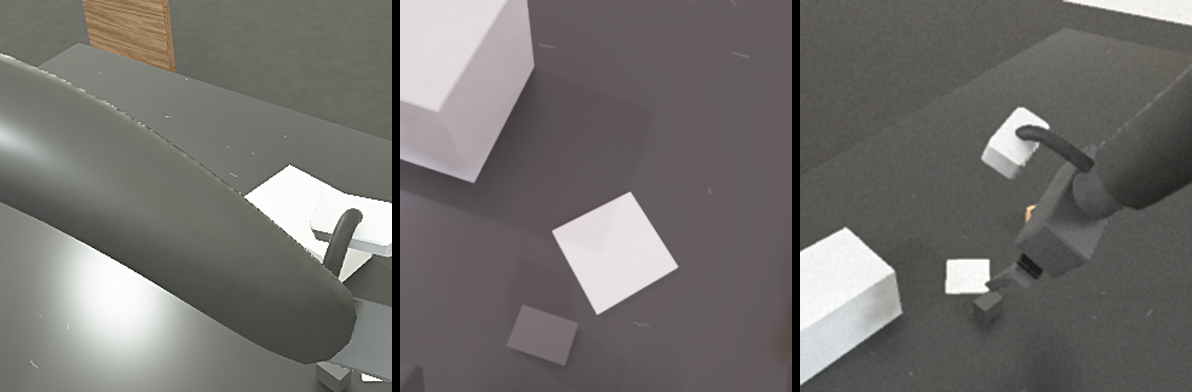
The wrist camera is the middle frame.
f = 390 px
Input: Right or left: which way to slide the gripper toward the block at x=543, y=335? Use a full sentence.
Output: For alignment with the block at x=543, y=335, the direction of travel is left.
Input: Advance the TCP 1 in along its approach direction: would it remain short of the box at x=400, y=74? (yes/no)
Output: yes
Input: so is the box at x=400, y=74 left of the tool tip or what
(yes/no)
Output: yes
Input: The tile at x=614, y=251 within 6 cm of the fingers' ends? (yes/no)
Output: no
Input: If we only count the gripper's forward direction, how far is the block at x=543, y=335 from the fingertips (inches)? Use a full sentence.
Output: Depth-wise, along the approach, the block at x=543, y=335 lies in front of the fingers by 2.6 in.
